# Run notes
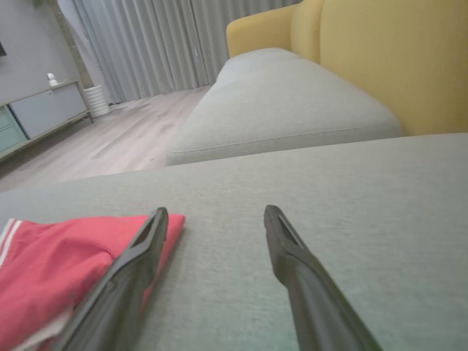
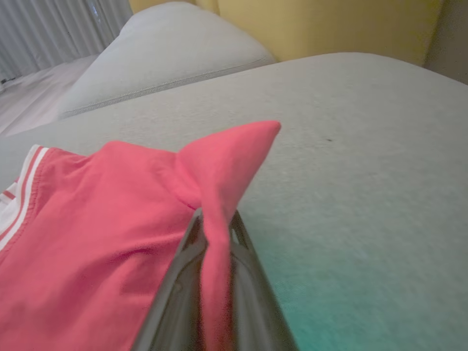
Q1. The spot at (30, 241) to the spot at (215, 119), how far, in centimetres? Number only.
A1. 18.8

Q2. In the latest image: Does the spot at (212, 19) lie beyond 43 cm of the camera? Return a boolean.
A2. True

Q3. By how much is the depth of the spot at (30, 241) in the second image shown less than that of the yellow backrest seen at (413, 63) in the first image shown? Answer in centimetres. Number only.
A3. 41.9

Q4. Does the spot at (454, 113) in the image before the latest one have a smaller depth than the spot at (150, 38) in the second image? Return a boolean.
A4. True

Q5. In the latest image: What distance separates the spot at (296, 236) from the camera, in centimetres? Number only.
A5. 14.4

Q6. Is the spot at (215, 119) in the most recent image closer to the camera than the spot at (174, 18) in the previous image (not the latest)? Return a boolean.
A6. True

